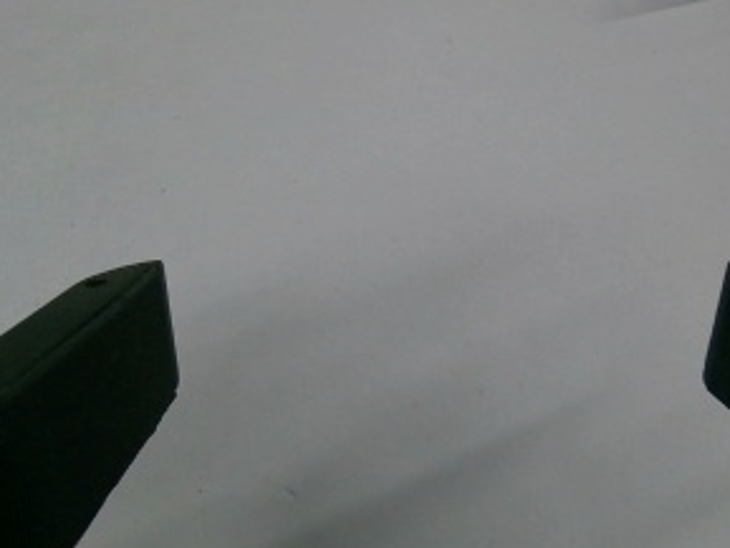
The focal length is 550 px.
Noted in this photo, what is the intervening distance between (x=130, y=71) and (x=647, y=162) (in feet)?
0.604

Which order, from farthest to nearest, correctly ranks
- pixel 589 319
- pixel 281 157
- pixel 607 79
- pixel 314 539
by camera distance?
pixel 607 79 > pixel 281 157 > pixel 589 319 > pixel 314 539

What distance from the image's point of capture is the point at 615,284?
0.530 ft

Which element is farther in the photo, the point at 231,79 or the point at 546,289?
the point at 231,79

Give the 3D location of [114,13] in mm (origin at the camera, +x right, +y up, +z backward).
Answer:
(-93, 97, -211)

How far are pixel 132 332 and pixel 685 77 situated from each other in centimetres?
22.7

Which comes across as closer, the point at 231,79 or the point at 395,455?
the point at 395,455

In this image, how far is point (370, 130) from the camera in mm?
188

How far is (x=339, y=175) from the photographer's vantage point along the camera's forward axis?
0.581 feet

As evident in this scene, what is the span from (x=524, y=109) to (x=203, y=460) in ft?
0.512

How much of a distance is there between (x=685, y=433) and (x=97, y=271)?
166mm

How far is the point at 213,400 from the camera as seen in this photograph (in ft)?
0.458

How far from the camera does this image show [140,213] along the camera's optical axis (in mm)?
166

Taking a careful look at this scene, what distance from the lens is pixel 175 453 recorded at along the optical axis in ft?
0.436

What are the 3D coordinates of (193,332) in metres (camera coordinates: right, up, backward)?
(-0.045, -0.015, -0.148)

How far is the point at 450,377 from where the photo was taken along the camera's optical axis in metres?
0.145

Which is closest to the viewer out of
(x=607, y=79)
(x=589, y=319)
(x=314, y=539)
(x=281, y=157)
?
(x=314, y=539)

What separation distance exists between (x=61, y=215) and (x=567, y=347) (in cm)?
15.0

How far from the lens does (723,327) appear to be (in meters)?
0.087

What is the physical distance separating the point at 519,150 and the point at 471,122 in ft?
0.065

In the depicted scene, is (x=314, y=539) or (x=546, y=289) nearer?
(x=314, y=539)

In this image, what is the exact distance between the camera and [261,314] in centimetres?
15.2

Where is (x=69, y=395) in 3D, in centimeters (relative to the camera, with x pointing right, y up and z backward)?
(-3.5, -1.4, -6.7)
